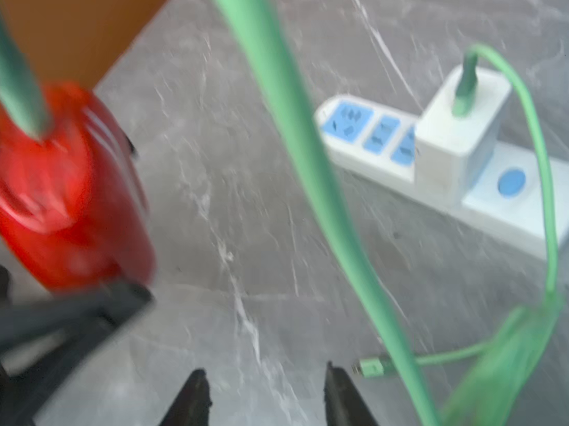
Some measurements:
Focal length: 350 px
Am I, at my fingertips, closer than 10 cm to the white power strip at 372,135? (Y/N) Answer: N
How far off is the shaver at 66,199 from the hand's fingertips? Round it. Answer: 7 cm
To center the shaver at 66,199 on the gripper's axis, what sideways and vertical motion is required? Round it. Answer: Left: 5 cm and up: 5 cm
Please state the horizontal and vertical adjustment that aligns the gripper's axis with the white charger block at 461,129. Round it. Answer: Right: 10 cm and up: 3 cm
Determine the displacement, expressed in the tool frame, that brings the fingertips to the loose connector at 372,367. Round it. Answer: Right: 7 cm, down: 11 cm and forward: 9 cm
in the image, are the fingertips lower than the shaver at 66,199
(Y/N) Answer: Y
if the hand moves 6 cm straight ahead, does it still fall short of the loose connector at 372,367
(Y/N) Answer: Y
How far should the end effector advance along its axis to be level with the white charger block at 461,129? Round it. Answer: 12 cm
